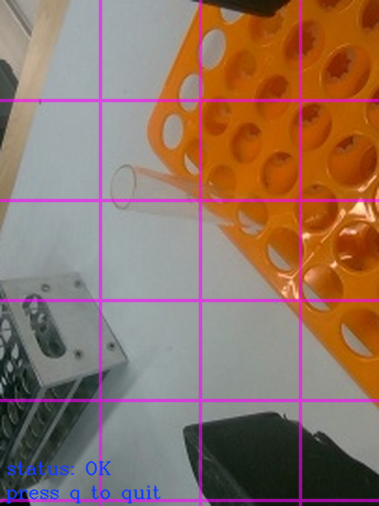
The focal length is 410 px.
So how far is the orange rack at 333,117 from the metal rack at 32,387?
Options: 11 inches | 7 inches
11 inches
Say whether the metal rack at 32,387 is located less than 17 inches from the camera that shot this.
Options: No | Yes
Yes
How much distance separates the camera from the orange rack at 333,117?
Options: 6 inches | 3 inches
6 inches
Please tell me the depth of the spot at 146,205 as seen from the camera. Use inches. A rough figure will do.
5 inches
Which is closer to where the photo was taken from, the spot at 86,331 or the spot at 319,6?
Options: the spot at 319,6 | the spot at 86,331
the spot at 319,6
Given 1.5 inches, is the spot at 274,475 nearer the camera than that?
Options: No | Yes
No
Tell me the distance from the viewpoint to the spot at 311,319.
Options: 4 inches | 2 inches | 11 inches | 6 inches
6 inches
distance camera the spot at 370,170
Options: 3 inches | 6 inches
6 inches
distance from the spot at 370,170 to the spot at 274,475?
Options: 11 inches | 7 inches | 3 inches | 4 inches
4 inches
